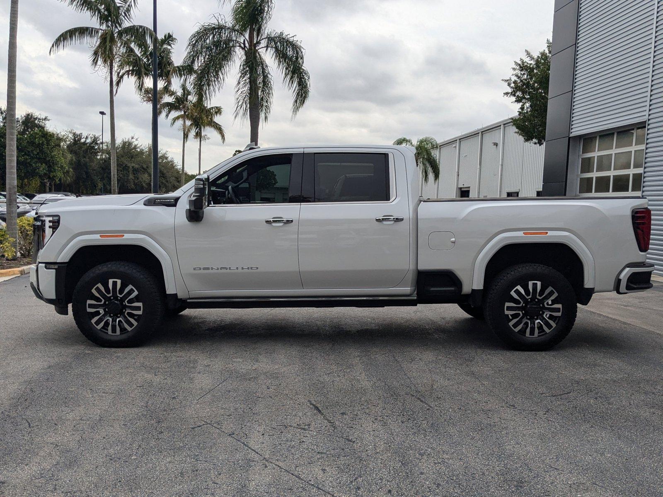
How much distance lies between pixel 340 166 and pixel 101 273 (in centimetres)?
267

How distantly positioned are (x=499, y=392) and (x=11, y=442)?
3.51m

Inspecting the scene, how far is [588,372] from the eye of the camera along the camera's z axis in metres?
5.24

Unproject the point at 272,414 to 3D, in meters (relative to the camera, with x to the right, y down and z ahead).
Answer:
(-0.42, 1.19, 4.13)

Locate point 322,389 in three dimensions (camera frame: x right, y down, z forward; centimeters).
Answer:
(-7, 115, 470)

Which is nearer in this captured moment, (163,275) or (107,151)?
(163,275)

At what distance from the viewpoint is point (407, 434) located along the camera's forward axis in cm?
379

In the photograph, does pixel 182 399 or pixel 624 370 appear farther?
pixel 624 370

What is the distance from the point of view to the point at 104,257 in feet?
20.1

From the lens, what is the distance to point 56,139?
51438 mm

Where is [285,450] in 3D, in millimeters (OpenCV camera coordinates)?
(-280, 1234, 3531)

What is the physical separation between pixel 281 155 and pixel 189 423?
3.04m

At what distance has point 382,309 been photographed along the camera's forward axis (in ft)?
27.6

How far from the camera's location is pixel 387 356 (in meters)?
5.75

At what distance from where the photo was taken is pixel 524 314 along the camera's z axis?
585 cm

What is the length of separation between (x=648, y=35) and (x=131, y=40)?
23.9m

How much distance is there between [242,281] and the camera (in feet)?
19.4

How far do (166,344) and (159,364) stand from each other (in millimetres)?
811

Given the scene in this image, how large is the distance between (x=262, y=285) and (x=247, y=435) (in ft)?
7.73

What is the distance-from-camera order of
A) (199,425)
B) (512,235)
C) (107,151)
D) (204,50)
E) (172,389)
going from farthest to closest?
(107,151), (204,50), (512,235), (172,389), (199,425)

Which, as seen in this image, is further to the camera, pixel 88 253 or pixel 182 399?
pixel 88 253

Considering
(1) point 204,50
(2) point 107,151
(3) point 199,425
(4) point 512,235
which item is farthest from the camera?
(2) point 107,151

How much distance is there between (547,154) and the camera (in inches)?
656
